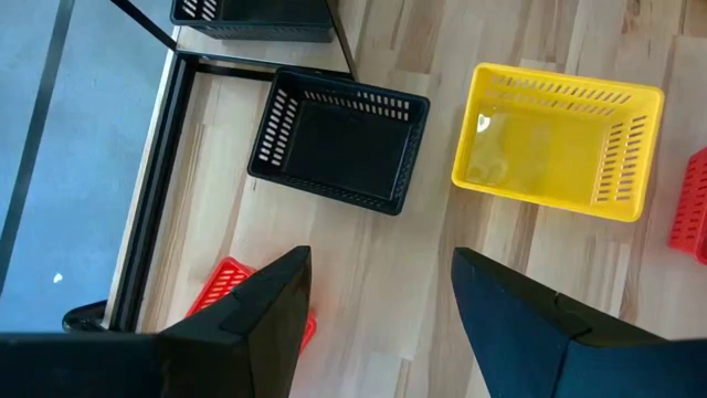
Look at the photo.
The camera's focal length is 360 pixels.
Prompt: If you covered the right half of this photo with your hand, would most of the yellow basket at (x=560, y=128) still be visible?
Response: no

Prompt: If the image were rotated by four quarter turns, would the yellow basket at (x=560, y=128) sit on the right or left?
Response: right

